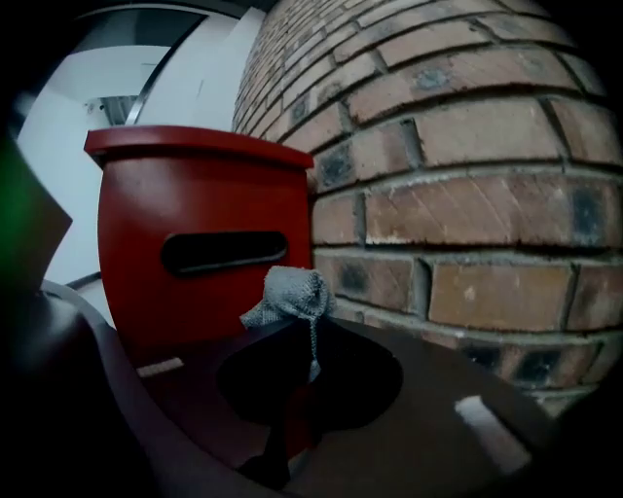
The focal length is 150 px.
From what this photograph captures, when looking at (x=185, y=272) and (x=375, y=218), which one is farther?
(x=375, y=218)

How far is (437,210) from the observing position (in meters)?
0.086

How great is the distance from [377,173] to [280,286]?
12.3cm

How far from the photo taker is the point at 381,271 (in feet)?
0.408

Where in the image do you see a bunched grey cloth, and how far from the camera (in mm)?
(291, 291), 98 mm

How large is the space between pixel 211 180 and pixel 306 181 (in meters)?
0.096

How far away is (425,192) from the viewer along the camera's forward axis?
0.091 m

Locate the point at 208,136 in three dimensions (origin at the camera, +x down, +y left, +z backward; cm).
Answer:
(-7.7, 7.5, -7.7)

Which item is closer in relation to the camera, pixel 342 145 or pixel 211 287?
pixel 211 287

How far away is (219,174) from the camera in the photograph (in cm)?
9.4

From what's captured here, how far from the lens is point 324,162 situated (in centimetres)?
15.7

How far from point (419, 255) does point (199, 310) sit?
17.1cm

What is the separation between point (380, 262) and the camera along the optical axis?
0.407ft

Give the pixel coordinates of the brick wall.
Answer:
(466,195)

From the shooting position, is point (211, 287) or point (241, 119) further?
point (241, 119)

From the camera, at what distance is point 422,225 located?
95 millimetres

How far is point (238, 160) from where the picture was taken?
0.103m

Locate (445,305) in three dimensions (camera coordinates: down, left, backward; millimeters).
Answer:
(47, -99, -85)

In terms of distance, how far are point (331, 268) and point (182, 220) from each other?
146 millimetres
